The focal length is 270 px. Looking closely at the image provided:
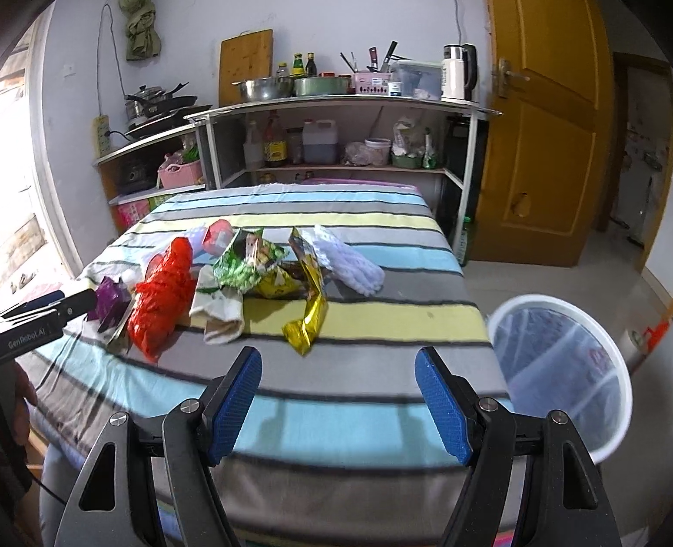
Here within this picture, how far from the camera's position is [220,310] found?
7.72 inches

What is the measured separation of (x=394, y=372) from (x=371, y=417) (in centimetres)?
4.0

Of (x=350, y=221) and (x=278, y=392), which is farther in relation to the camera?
(x=350, y=221)

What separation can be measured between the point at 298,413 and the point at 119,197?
1.512 meters

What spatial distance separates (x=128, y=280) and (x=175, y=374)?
0.165 metres

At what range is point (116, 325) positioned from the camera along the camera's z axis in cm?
21.1

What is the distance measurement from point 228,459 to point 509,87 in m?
1.304

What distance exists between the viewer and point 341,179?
117.6cm

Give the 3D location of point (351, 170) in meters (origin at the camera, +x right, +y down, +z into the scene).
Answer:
(0.070, -0.491, 1.210)

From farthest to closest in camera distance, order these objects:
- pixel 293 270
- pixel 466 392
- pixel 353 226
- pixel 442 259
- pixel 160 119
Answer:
pixel 160 119
pixel 353 226
pixel 442 259
pixel 293 270
pixel 466 392

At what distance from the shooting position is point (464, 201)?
0.952 meters

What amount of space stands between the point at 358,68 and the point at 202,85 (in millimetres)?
856

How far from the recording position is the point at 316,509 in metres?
0.102

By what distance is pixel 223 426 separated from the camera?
0.220ft

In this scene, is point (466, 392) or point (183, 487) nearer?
point (183, 487)

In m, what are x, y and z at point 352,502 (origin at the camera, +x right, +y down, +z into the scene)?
(0.009, 0.125, 0.106)

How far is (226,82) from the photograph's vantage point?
3.461ft

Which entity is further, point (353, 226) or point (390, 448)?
point (353, 226)

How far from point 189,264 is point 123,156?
1.354m

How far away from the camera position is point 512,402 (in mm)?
339

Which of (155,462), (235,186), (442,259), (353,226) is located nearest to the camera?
(155,462)

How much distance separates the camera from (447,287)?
0.259m

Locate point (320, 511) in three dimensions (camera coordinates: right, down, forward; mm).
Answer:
(-8, 128, 102)
